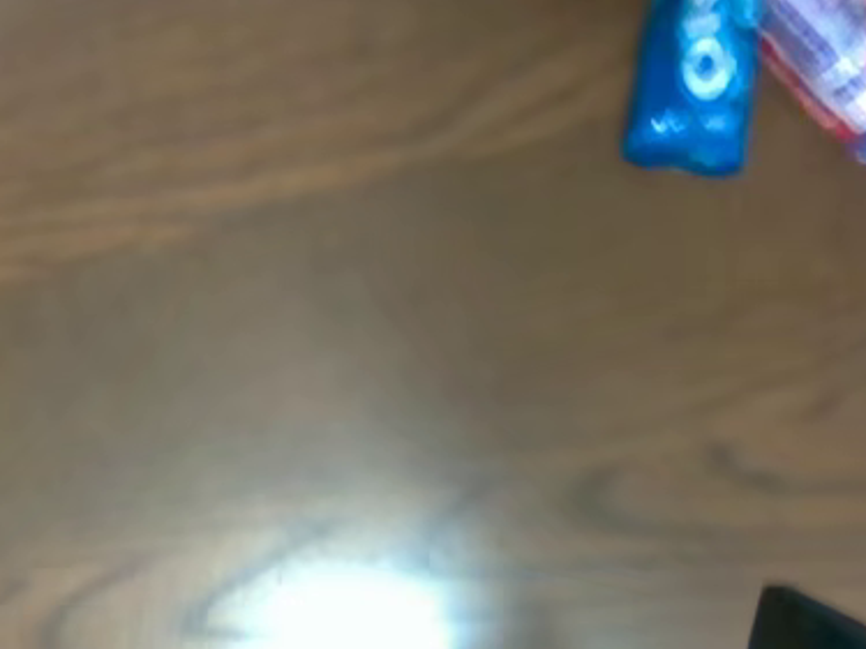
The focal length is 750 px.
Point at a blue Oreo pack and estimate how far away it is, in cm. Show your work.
Position in the image: (696, 56)
Edges: (638, 64), (753, 79)
Size in the image = sqrt((753 - 638)^2 + (79 - 64)^2) = 116 px
True size: about 5.4 cm
Depth = focal length * true size / size in the image = 750 * 5.4 / 116 = 34.9 cm
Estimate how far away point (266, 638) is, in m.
0.44
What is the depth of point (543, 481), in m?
0.41
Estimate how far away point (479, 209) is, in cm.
40.8
